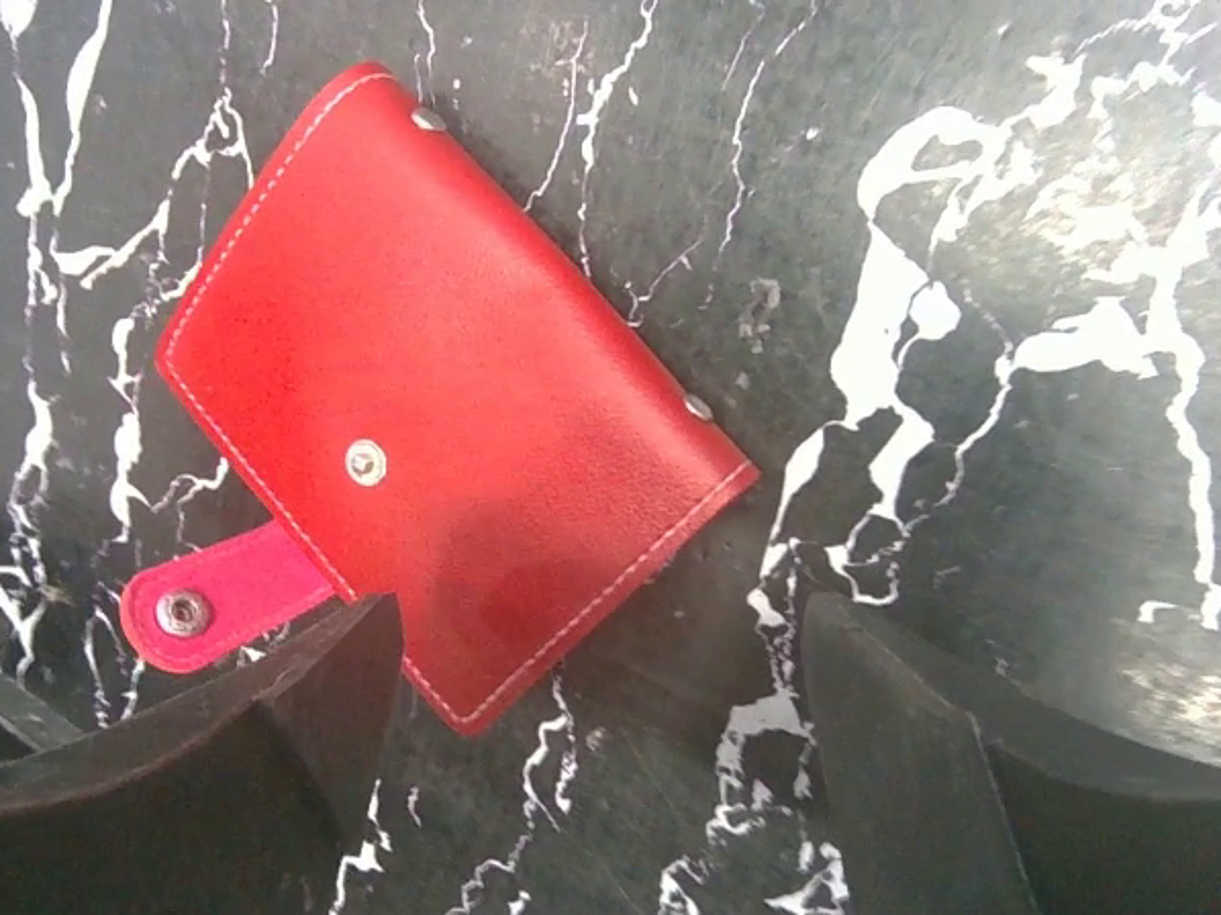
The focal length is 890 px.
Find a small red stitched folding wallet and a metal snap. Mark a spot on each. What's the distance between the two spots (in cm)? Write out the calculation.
Small red stitched folding wallet: pixel (486, 464), depth ≈ 15.9 cm
Metal snap: pixel (180, 611), depth ≈ 16.5 cm
Difference in the image plane ≈ 6.5 cm
Depth difference = 16.5 − 15.9 = 0.6 cm
Total distance = √(difference in the image plane² + depth difference²) = √(6.5² + 0.6²) = 6.5 cm
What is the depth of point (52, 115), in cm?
21.4
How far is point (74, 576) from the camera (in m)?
0.240
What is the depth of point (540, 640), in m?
0.162
